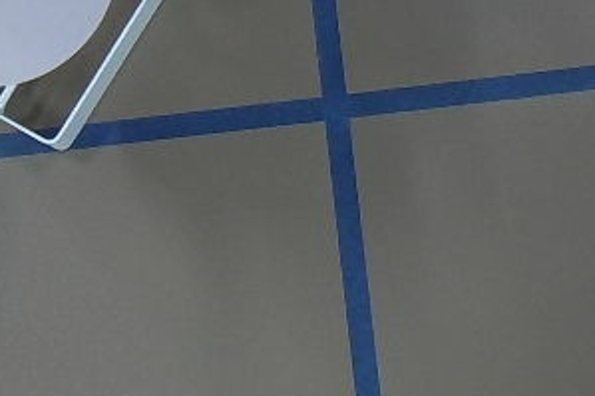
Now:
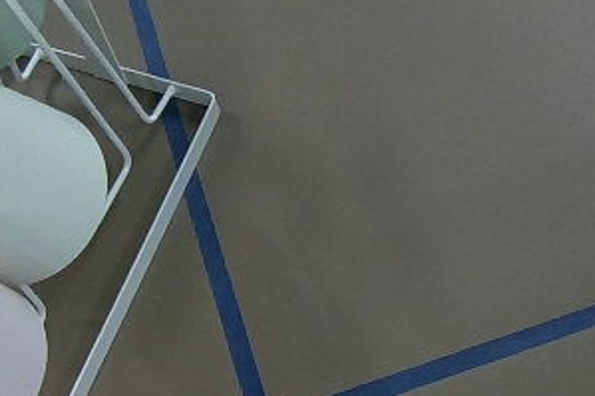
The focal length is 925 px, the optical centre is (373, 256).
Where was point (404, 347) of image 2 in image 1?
[509, 49]
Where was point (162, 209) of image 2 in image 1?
out of view
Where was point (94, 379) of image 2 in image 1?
[156, 7]
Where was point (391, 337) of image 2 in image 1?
[496, 34]
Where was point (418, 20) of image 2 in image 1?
out of view
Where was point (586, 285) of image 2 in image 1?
out of view
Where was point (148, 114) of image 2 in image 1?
out of view
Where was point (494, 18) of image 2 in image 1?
out of view
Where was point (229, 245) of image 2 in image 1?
out of view
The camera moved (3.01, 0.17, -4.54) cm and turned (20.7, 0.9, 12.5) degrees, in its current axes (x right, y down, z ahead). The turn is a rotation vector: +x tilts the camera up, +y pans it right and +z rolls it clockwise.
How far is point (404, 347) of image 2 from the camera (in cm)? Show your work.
Same point in image 1: (509, 49)
Lens distortion: small
Corrected for the turn = (509, 49) rotated by (-20.7, -0.9, -12.5) degrees = (481, 362)
Parallax in x = 481 - 404 = 77 px
Pixels from centre = 481 - 373 = 108 px
Depth = (focal length × move right - pixels from centre × move ahead) / parallax = (925 × 3.01 - 108 × (-4.54)) / 77 = (2784.25 - (-490.32)) / 77 = 3274.57 / 77 = 42.5 cm
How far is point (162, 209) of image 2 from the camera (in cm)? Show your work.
Same point in image 1: out of view, so can't triangulate
Estimated depth ≈ 46.6 cm
